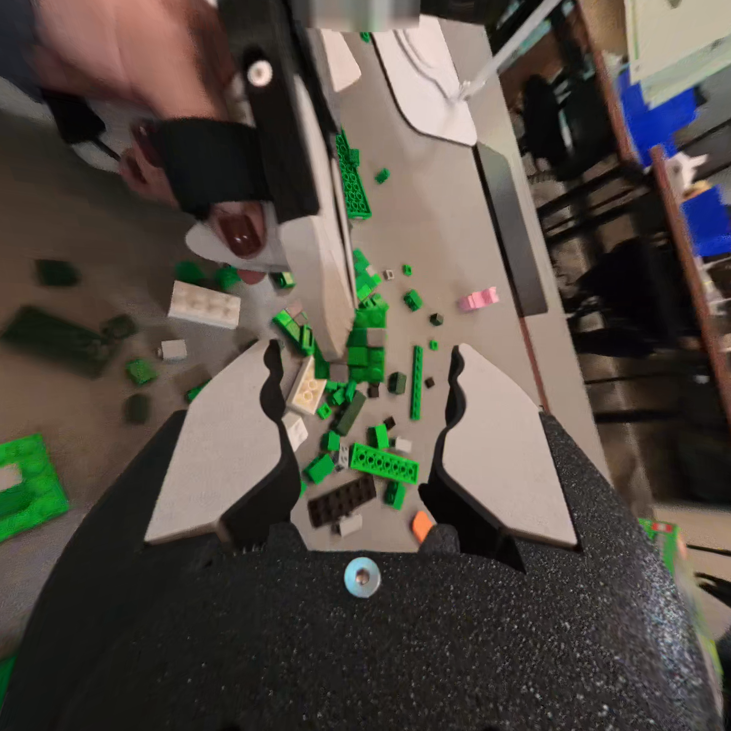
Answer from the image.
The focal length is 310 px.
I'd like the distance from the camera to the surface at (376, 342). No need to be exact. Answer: 13cm
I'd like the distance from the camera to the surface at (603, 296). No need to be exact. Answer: 137cm
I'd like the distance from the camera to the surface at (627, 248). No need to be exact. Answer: 155cm
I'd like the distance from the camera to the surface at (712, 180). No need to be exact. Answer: 245cm
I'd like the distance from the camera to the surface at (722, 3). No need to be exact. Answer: 22cm
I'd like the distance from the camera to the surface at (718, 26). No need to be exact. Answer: 22cm
